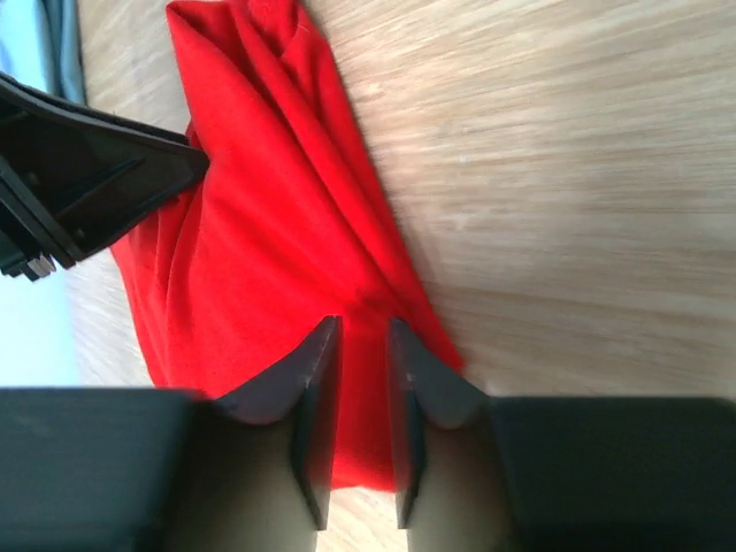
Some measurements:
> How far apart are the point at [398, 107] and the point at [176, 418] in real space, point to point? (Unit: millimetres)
I get 137 millimetres.
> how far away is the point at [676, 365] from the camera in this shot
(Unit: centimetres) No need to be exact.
It's about 10 centimetres away.
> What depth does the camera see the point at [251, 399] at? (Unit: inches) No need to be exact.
3 inches, roughly.
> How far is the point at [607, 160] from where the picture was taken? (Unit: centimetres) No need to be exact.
I'd estimate 11 centimetres.
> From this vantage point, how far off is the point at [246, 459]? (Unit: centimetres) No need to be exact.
That's 5 centimetres.
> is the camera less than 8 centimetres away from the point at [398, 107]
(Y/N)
N
